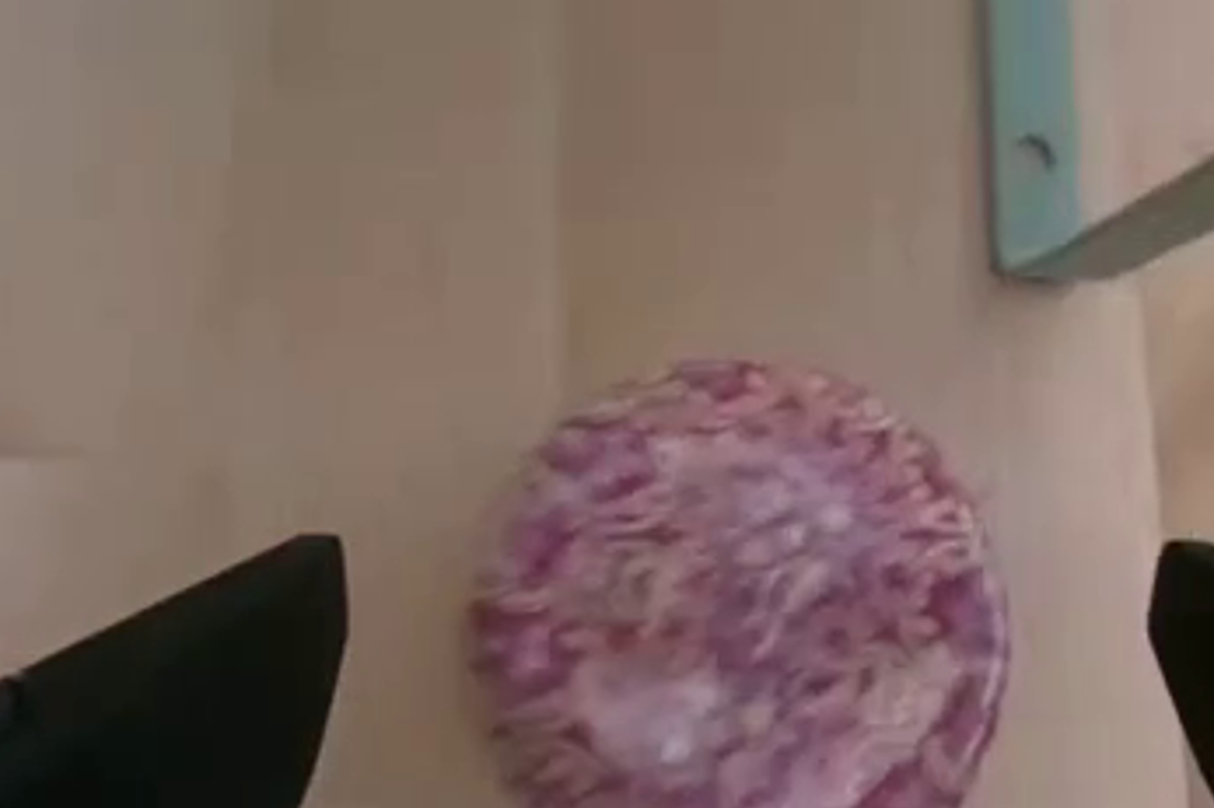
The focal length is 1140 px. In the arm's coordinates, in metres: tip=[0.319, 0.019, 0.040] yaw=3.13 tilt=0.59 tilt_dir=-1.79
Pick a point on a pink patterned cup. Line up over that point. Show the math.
Pink patterned cup: at (732, 631)
Where the gripper would land: (733, 603)
Gap right in the image ≈ -0.001 m
Gap up in the image ≈ -0.003 m
Image right, in the arm's axes = (cos(yaw), sin(yaw)) = (cos(3.13), sin(3.13)) = (-1.000, 0.012)
Image up, in the arm's axes = (-sin(yaw), cos(yaw)) = (-0.012, -1.000)
Move = gap right · image right + gap up · image up = -0.001 · (-1.000, 0.012) + (-0.003) · (-0.012, -1.000) = (0.001, 0.003) m
Goal = tip + move = (0.319, 0.019) + (0.001, 0.003) = (0.320, 0.022) m
Length of the move = √(0.001² + 0.003²) = 0.003 m
Already lined up (within 0.02 m)? 0.003 < 0.02, so yes
